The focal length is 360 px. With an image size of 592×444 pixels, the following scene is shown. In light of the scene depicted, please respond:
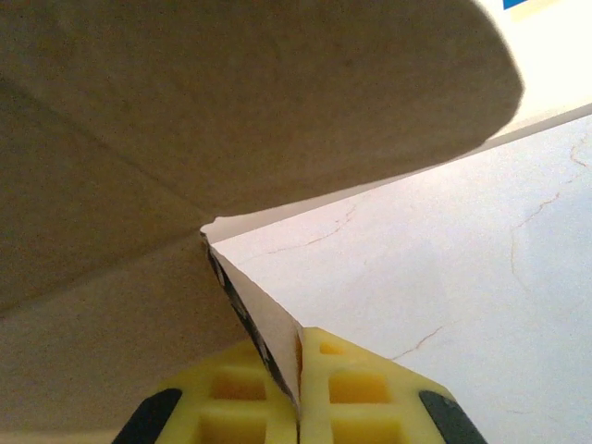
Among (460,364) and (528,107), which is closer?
(460,364)

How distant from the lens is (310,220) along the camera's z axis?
1.430 feet

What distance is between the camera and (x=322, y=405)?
2.38 inches

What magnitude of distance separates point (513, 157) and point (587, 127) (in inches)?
2.95

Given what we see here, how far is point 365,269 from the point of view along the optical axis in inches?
13.01

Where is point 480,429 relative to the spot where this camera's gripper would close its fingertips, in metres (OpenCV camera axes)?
(0.100, 0.079, 0.101)

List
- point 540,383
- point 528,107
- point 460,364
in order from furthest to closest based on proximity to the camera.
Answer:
point 528,107 > point 460,364 > point 540,383

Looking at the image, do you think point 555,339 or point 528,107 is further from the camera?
point 528,107

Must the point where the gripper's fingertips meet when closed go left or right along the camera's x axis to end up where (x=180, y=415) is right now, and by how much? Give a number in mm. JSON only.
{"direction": "left", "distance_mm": 19}

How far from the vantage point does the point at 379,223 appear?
376 millimetres

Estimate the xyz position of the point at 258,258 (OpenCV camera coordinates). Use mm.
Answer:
(-41, 42, 418)

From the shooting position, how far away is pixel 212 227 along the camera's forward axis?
492 mm

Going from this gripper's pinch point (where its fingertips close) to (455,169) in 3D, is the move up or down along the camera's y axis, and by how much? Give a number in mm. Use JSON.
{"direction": "up", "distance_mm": 91}

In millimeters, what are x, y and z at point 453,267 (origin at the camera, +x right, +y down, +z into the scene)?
(128, 37, 291)

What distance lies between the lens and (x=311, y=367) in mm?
73

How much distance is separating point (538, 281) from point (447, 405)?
0.238 meters

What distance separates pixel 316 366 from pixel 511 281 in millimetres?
240

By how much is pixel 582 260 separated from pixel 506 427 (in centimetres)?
13.3

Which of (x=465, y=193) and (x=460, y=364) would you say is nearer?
(x=460, y=364)

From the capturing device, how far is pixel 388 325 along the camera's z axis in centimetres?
27.3

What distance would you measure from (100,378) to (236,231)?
1.262ft

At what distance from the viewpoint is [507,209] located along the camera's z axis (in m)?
0.316

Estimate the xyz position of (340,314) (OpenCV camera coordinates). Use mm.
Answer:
(39, 77, 300)

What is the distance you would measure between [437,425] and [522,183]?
34.5cm

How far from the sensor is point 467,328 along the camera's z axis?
24.4 centimetres

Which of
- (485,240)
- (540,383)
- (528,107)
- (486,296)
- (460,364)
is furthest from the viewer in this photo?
(528,107)

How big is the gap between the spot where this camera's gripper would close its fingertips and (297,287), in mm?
258
